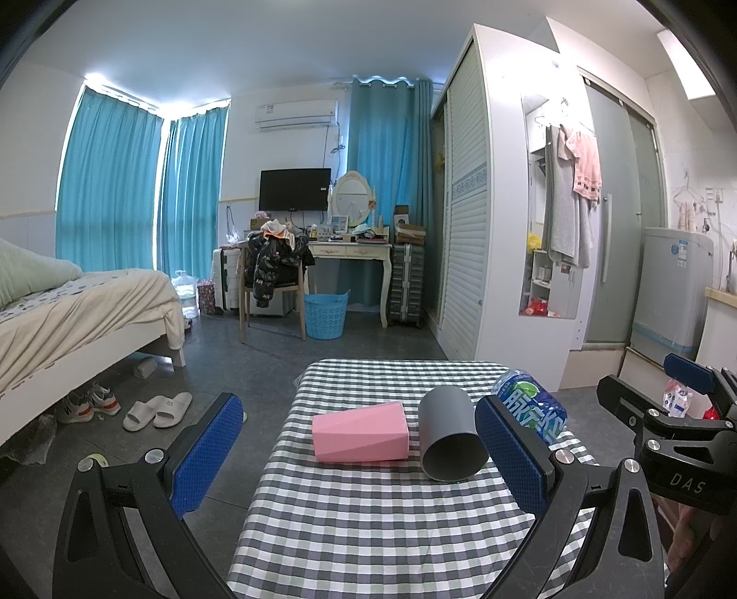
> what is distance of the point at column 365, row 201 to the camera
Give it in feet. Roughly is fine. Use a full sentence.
The point at column 365, row 201 is at a depth of 8 ft.
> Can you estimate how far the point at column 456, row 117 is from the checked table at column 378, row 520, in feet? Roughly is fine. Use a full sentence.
The distance of the checked table at column 378, row 520 from the point at column 456, row 117 is about 7 ft.
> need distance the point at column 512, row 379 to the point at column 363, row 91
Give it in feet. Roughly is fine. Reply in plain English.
Straight-line distance, the point at column 512, row 379 to the point at column 363, row 91: 10 ft.
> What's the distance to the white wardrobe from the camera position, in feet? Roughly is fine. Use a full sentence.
The white wardrobe has a depth from the camera of 4 ft.
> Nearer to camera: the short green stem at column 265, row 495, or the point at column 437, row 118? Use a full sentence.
No short green stem in view, so I can't say.
